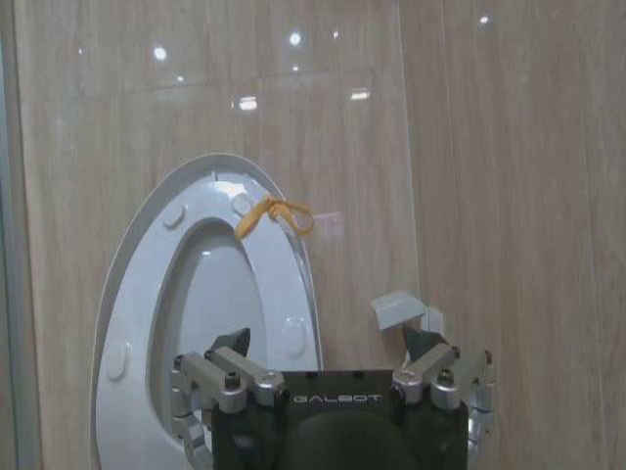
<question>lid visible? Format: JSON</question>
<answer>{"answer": true}</answer>
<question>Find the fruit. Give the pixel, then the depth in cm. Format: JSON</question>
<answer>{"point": null, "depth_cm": null}</answer>
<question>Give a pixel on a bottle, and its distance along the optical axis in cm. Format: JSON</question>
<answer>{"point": null, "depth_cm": null}</answer>
